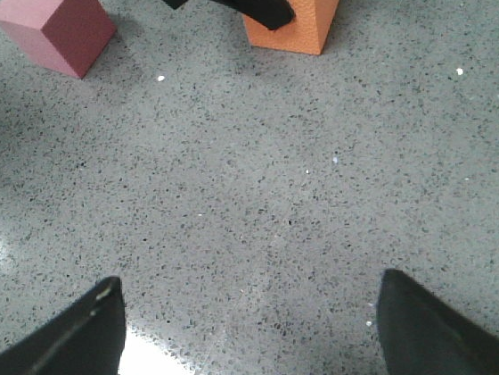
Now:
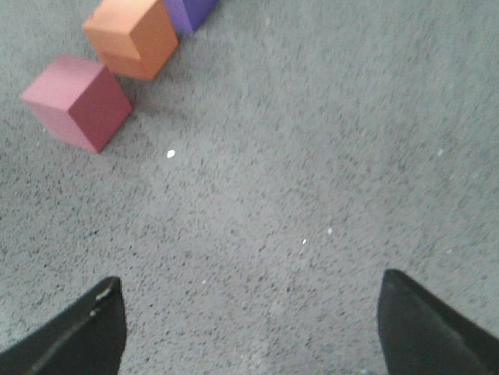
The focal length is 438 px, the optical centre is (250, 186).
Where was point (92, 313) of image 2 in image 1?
on the gripper
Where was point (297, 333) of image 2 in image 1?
[299, 266]
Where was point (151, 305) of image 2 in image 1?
[144, 239]
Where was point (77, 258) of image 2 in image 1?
[64, 191]
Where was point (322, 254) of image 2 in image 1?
[326, 185]
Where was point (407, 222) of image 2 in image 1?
[420, 149]
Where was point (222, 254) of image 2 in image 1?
[218, 185]
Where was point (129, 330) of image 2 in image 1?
[123, 265]
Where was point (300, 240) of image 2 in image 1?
[303, 170]
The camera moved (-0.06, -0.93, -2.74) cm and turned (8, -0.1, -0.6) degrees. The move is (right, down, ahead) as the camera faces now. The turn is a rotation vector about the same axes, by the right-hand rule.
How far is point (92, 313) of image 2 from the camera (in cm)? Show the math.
In image 1: it moves with the camera, so can't triangulate
Estimated depth ≈ 9.3 cm
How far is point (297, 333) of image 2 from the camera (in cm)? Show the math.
In image 1: (299, 266)
Lens distortion: small
Corrected for the turn = (299, 266) rotated by (-8, 0.1, 0.6) degrees = (300, 332)
Parallax in x = 300 - 297 = 3 px, too small to triangulate
Estimated depth ≈ 29.9 cm
